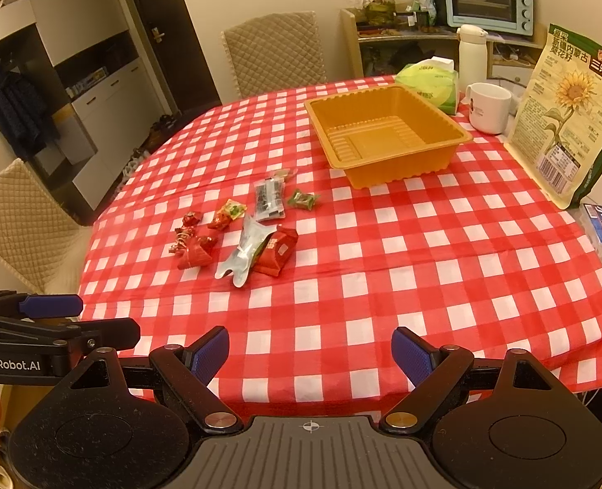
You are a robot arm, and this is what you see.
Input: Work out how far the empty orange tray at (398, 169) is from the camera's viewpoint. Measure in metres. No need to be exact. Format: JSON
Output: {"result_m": 0.42}
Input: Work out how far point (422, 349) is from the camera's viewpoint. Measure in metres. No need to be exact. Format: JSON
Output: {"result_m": 0.10}
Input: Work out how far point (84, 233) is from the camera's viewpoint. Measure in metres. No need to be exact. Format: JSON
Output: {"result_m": 1.24}
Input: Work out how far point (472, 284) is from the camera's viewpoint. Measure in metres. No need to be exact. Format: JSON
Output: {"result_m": 0.31}
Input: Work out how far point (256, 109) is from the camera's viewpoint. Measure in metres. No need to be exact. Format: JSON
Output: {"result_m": 0.76}
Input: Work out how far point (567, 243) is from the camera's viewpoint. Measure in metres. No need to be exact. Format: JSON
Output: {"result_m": 0.30}
